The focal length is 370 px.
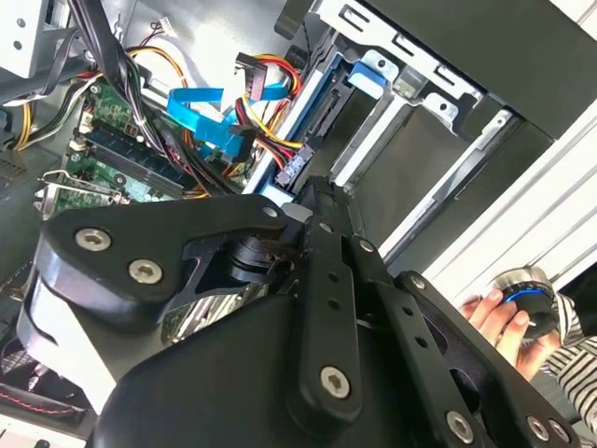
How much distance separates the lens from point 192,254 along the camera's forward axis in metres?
0.090

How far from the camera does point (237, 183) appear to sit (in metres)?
0.294

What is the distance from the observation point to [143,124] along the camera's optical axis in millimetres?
259

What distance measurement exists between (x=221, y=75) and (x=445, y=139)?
0.650 ft

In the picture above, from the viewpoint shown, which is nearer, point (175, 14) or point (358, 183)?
point (175, 14)

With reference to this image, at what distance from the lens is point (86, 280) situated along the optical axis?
65 mm

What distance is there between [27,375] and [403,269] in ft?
1.116

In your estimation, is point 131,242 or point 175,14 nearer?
point 131,242

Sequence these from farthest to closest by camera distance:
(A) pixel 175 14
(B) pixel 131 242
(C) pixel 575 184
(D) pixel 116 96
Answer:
(C) pixel 575 184, (D) pixel 116 96, (A) pixel 175 14, (B) pixel 131 242

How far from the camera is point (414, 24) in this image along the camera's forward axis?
0.141m

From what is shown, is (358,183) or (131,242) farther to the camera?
(358,183)

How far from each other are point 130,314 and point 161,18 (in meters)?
0.301

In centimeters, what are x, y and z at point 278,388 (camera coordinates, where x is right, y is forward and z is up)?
(-0.3, 6.4, -2.9)

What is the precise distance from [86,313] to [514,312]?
1.407 feet

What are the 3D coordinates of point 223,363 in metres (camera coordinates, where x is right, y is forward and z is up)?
(-0.013, 0.064, -0.024)

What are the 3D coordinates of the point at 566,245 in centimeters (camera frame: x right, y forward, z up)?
(29.6, 40.2, -2.6)

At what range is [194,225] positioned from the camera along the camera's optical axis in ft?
0.298

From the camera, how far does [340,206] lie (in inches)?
6.11

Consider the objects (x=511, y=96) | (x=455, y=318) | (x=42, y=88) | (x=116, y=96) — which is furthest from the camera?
(x=116, y=96)

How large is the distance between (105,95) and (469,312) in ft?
1.446

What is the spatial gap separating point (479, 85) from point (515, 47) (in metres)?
0.018

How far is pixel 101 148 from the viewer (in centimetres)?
31.1

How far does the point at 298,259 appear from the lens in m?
0.109
